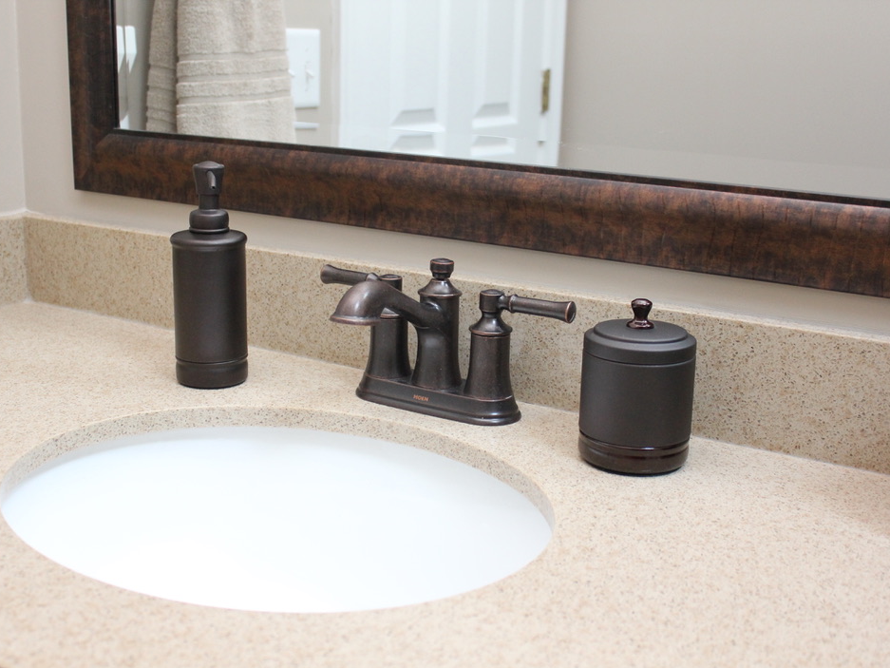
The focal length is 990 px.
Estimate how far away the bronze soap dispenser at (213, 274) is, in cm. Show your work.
Edge pixels: (209, 161), (208, 388)
Real size ≈ 24.1 cm
Apparent size = √((209 − 208)² + (388 − 161)²) = 227 px
Distance from the camera = focal length × real size / apparent size = 990 × 24.1 / 227 = 105.1 cm
